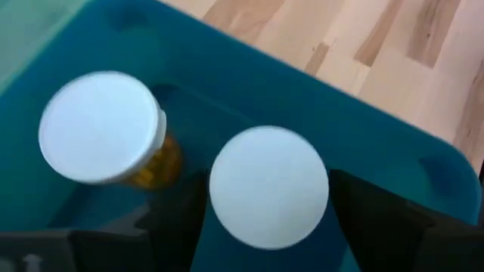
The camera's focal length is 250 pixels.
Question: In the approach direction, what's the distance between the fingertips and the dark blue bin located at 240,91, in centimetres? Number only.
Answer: 5.4

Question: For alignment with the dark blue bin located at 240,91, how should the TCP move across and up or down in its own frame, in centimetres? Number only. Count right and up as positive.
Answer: (-1.2, 3.1)

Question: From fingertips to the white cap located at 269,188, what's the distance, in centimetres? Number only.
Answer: 1.6

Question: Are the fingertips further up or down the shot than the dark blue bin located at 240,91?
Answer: down

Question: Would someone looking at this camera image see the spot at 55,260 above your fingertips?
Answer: no

